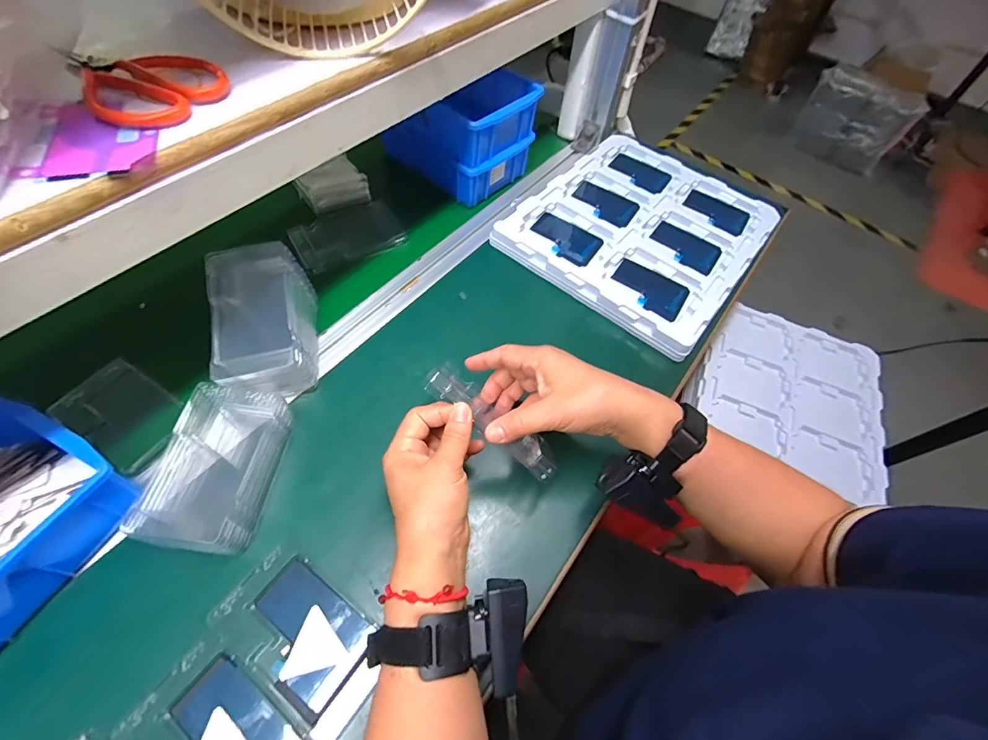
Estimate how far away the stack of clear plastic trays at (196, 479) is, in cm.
37.0
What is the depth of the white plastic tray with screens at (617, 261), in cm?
59.4
